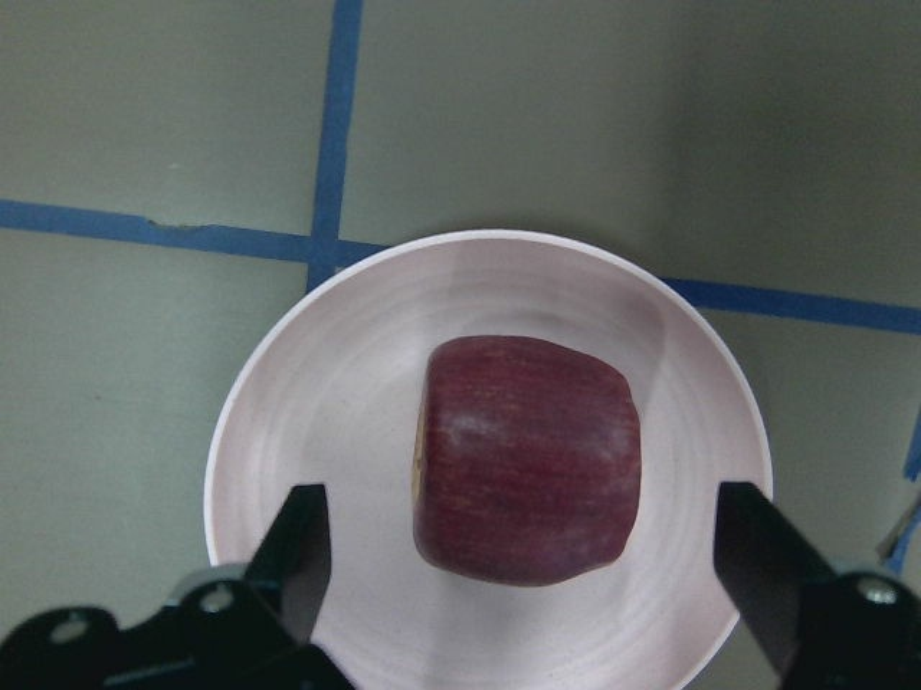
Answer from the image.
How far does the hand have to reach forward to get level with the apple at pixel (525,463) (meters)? Roughly 0.016 meters ahead of the tips.
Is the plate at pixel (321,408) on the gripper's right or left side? Left!
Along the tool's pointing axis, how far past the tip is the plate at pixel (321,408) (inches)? It's 3.3 inches.
